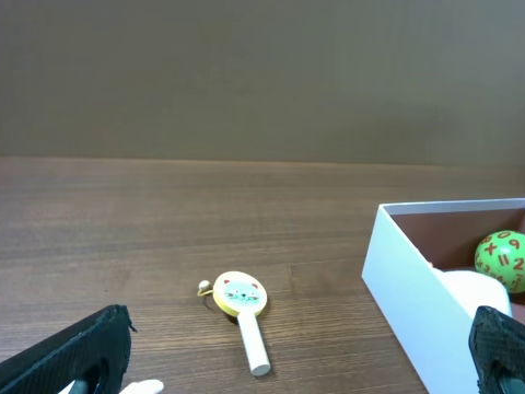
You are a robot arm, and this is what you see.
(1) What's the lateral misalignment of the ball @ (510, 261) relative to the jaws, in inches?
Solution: right: 8.2
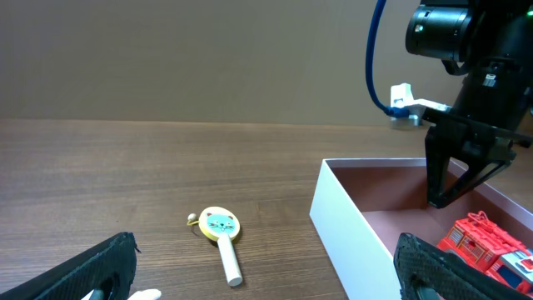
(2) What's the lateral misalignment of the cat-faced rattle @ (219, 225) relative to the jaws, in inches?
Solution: left: 2.2
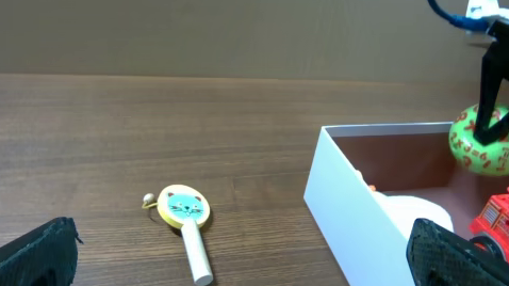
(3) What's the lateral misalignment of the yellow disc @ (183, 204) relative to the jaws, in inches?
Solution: left: 2.3
